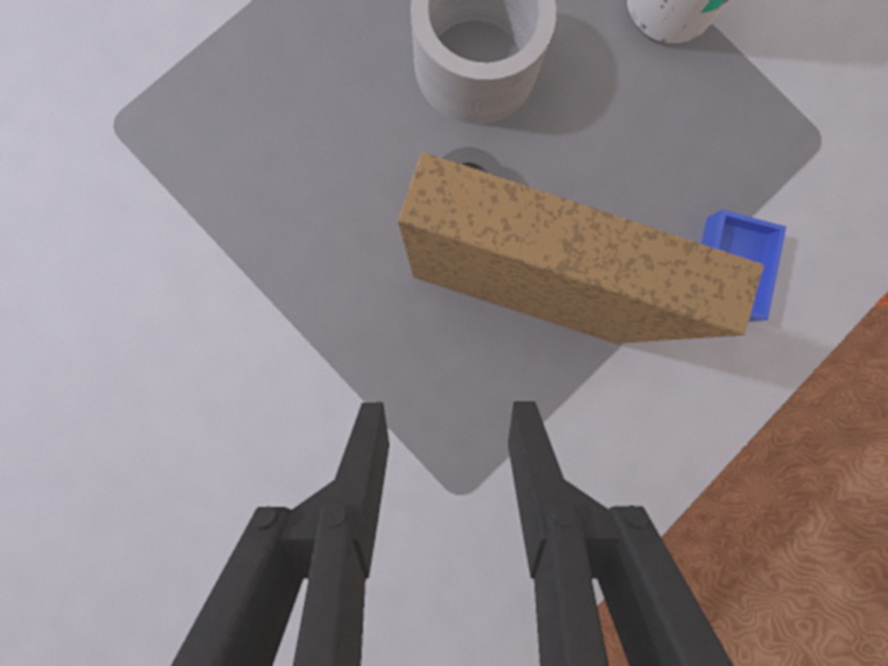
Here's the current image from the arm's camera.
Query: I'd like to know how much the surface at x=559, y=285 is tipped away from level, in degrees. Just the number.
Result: 90
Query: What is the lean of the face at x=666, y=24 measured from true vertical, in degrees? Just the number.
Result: 0
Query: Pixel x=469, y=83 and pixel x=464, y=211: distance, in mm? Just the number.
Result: 146
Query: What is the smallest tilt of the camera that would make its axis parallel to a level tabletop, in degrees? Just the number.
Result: 86
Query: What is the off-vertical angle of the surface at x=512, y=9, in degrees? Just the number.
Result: 0
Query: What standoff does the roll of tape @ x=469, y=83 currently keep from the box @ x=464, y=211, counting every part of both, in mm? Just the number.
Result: 97
